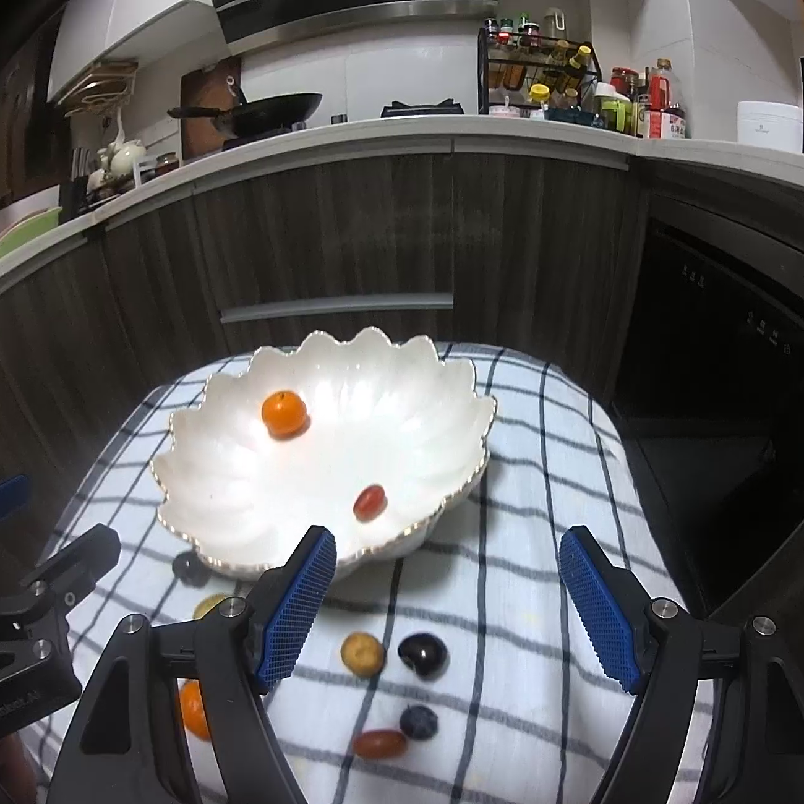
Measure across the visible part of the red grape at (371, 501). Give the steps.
Real size ≈ 2.9 cm
Opposite edges: (355, 515), (385, 491)
Size in pixels = sqrt((385 - 355)^2 + (515 - 491)^2) = 38 px
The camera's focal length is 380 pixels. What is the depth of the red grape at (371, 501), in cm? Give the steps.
Distance from the camera = focal length * real size / size in pixels = 380 * 2.9 / 38 = 29.0 cm
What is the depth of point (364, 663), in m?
0.183
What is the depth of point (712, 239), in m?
0.420
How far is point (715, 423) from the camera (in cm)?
47.8
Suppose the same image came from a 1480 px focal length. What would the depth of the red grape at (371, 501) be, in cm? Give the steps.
Distance from the camera = focal length * real size / size in pixels = 1480 * 2.9 / 38 = 112.9 cm
